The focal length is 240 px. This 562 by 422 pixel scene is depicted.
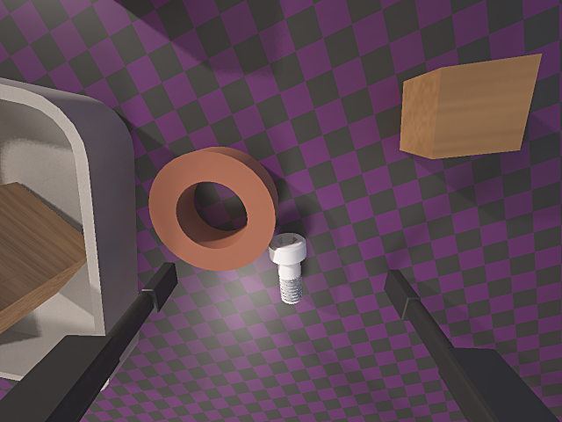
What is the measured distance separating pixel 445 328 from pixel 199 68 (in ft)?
0.63

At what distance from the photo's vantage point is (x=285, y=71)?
99 millimetres

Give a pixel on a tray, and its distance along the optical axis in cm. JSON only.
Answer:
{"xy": [103, 210], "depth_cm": 10.3}

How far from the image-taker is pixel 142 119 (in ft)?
0.36

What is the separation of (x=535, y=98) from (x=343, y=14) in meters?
0.09

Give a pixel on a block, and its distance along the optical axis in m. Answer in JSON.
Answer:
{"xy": [468, 108], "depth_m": 0.075}

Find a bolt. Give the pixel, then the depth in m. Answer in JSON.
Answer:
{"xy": [289, 264], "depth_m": 0.111}

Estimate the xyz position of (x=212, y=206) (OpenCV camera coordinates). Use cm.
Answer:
(-3.6, -0.3, 12.3)

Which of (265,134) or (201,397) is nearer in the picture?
(265,134)

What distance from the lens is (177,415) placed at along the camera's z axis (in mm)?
190

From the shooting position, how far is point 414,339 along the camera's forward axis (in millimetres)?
146

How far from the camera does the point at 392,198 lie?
4.53 inches

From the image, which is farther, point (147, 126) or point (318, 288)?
point (318, 288)

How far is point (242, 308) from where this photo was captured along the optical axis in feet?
0.48

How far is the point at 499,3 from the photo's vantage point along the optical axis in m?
0.09

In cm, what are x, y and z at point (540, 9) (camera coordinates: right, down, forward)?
(9.5, -7.4, 8.7)

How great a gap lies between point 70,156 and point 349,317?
173 millimetres

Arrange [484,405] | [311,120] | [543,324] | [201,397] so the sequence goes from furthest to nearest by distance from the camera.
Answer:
[201,397]
[543,324]
[311,120]
[484,405]

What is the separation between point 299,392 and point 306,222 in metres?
0.13

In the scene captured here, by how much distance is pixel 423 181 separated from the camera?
11.1 cm
